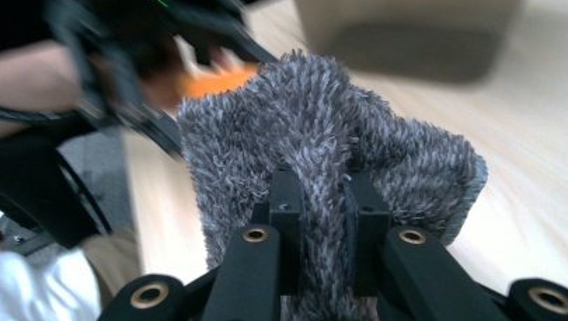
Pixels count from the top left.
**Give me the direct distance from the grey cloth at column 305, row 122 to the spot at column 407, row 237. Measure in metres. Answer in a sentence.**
Between the grey cloth at column 305, row 122 and the spot at column 407, row 237, the distance is 0.043 m.

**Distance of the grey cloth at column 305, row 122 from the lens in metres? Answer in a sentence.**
The photo places the grey cloth at column 305, row 122 at a depth of 0.093 m.

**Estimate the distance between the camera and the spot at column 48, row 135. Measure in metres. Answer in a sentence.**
From the lens, the spot at column 48, row 135 is about 0.349 m away.

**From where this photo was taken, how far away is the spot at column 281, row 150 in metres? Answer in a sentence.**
In this image, the depth of the spot at column 281, row 150 is roughly 0.096 m.

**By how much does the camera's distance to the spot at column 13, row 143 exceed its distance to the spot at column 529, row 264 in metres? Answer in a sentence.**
The spot at column 13, row 143 is farther from the camera than the spot at column 529, row 264 by 0.162 m.

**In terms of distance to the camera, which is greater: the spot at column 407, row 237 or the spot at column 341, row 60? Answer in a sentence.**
Of the pair the spot at column 407, row 237 and the spot at column 341, row 60, the one farther out is the spot at column 341, row 60.

